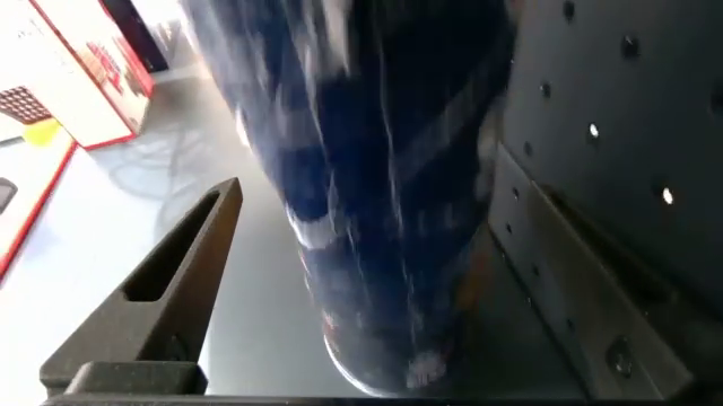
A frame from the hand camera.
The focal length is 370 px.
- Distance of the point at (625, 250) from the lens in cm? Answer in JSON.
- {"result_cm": 8.8}
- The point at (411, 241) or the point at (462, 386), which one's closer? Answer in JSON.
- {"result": "point at (411, 241)"}
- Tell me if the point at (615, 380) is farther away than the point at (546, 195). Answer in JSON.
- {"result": false}
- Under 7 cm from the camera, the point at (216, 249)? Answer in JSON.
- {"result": false}
